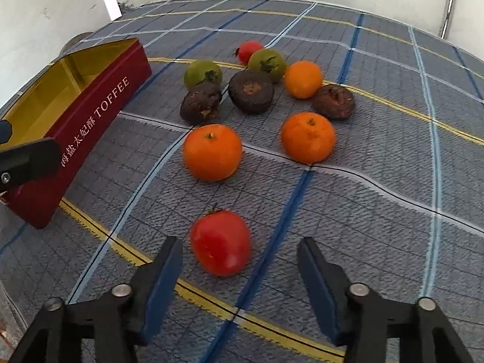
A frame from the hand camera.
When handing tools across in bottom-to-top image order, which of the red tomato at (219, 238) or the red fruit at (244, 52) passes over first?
The red tomato
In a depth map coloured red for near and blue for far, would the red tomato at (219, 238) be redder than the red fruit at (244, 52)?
Yes
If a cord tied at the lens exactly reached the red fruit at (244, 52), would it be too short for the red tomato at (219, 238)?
No
